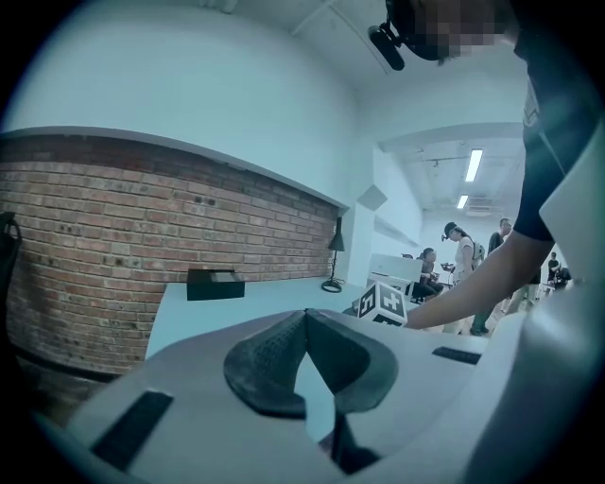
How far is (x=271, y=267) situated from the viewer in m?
0.948

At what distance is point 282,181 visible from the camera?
2.839 feet

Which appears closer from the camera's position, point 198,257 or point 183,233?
point 183,233

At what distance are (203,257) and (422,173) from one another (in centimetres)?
422.8

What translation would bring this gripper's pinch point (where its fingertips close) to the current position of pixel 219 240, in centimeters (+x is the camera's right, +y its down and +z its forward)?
(-47.3, -5.0, 61.4)

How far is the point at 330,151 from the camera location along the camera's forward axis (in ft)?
3.395

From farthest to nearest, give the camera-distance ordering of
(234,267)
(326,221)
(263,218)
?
(326,221)
(263,218)
(234,267)

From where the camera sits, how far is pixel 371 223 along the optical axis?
1.431 m

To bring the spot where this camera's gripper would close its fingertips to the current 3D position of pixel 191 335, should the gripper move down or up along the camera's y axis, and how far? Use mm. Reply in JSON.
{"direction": "down", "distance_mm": 220}

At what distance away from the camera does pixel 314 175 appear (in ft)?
3.104

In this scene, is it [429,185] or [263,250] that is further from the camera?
[429,185]

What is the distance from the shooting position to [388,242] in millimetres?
2449

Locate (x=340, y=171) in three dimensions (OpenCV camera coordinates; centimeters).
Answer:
(31.2, -58.4, 113.4)

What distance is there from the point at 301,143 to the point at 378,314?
3.328 ft

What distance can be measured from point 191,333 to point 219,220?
0.571 metres

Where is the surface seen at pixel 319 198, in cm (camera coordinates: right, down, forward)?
(12.7, -35.7, 118.6)

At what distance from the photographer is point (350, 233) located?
124.0 centimetres

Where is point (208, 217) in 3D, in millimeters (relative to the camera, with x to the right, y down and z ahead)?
(-508, -117, 675)

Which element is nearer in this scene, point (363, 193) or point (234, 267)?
point (234, 267)

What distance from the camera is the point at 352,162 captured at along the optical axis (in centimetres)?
124.4

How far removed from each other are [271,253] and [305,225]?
1.163ft

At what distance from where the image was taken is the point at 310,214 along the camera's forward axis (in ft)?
3.733

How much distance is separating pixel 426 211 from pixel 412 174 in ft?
6.778

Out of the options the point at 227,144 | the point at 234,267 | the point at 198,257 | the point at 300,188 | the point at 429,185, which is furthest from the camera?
the point at 429,185

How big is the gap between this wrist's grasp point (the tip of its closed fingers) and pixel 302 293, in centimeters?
74.8

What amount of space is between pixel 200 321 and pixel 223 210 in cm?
56.7

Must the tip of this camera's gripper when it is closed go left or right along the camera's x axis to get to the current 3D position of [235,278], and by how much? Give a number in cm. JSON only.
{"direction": "left", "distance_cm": 35.5}
